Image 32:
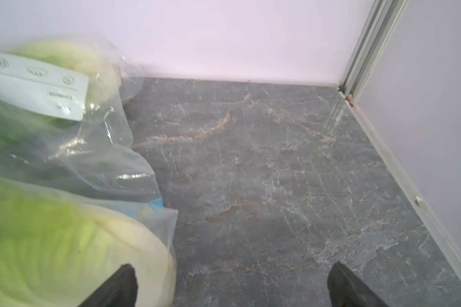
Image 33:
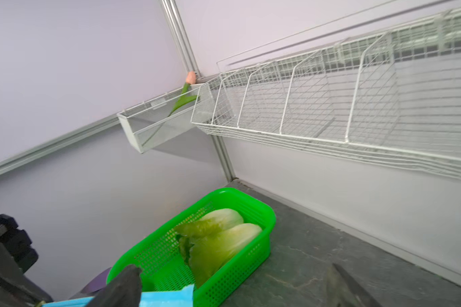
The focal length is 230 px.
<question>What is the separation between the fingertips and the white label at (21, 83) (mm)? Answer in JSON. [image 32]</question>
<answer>{"result_mm": 255}</answer>
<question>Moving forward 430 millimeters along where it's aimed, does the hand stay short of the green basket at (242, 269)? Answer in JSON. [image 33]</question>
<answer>{"result": false}</answer>
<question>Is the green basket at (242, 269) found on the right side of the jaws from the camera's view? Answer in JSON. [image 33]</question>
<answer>{"result": true}</answer>
